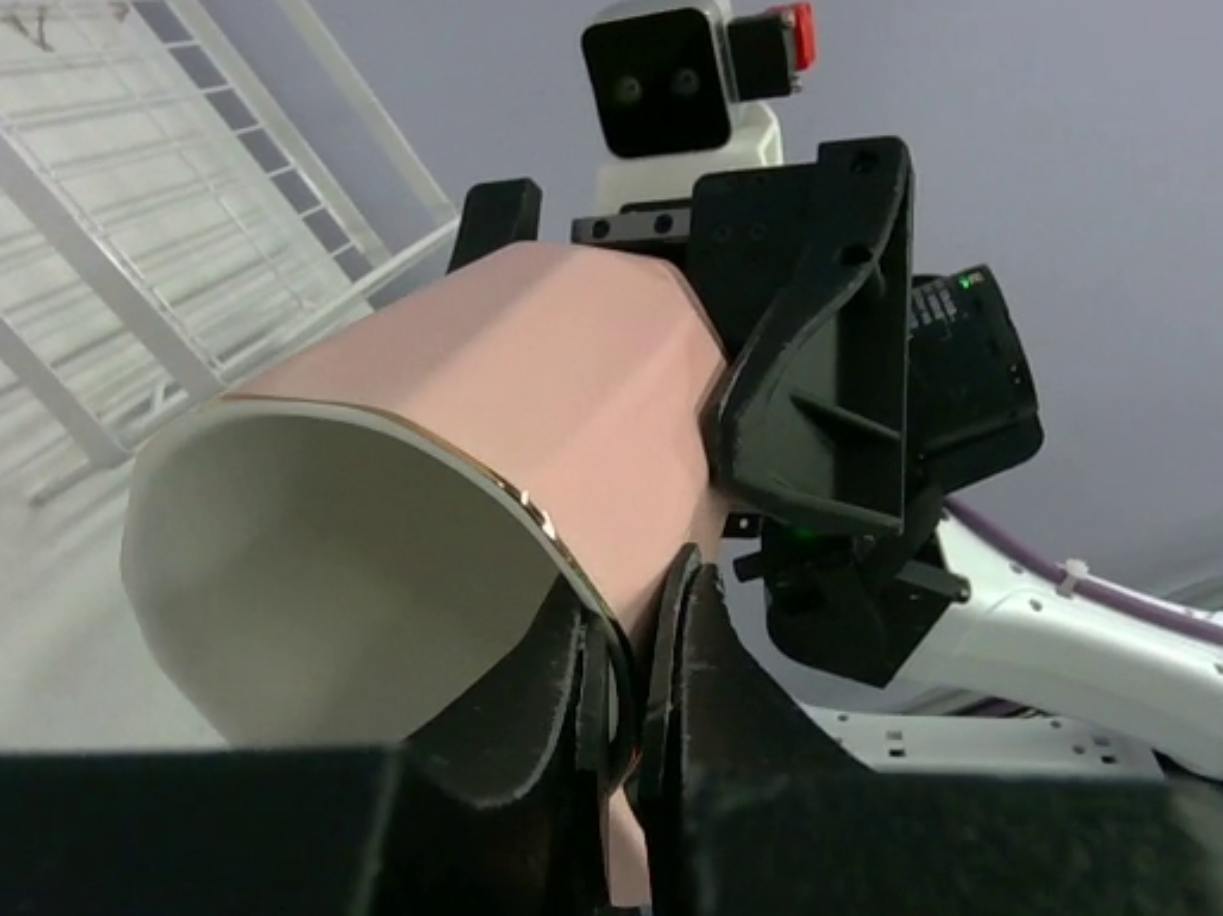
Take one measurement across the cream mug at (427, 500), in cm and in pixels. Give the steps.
True size ≈ 9.3 cm
Edges: (129, 592), (695, 418)
Size in the image = sqrt((695 - 129)^2 + (592 - 418)^2) = 592 px
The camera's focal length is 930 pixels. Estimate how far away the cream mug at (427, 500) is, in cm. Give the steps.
Depth = focal length * true size / size in the image = 930 * 9.3 / 592 = 14.6 cm
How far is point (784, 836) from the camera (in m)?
0.034
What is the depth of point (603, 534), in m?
0.124
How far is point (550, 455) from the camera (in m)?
0.122
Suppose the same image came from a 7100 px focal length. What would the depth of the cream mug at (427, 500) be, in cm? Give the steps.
Depth = focal length * true size / size in the image = 7100 * 9.3 / 592 = 111.5 cm
